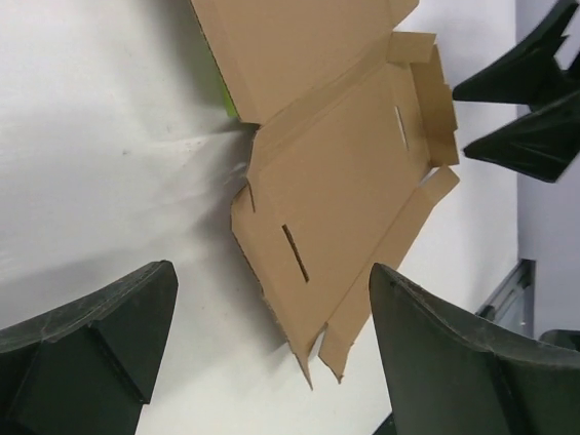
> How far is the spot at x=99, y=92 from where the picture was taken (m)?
0.187 metres.
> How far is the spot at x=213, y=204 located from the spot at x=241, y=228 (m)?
0.024 metres.
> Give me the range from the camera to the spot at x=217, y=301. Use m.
0.244 metres.
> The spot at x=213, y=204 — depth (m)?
0.238 metres.
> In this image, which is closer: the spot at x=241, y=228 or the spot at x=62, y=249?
The spot at x=62, y=249.
